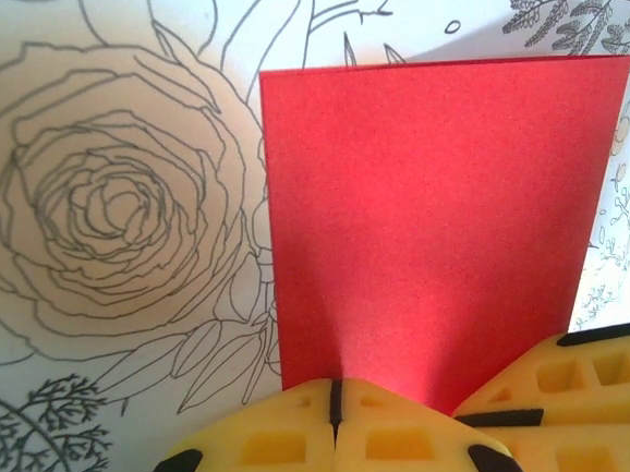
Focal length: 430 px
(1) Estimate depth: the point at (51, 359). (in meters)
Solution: 0.06 meters.
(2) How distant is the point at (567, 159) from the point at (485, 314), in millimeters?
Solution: 44 millimeters.
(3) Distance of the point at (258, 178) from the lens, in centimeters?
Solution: 7 centimeters.
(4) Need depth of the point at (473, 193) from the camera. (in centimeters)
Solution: 9 centimeters.
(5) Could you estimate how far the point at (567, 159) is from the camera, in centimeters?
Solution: 11 centimeters.
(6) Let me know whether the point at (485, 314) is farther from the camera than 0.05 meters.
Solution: Yes.
